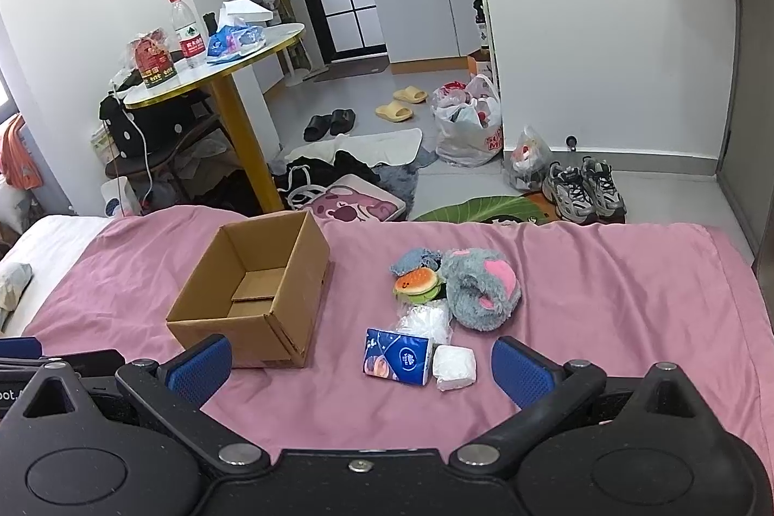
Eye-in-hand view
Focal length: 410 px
I'm curious how wide the grey plush toy seen at (482, 285) is.
Looks like 7.9 centimetres.
Estimate the camera's range to the grey plush toy seen at (482, 285).
40.4 centimetres, roughly.
Let me know the depth of the cardboard box seen at (253, 290).
58.4 centimetres, roughly.
distance from the cardboard box seen at (253, 290) to the grey plush toy seen at (482, 285)?
About 33.7 centimetres apart.
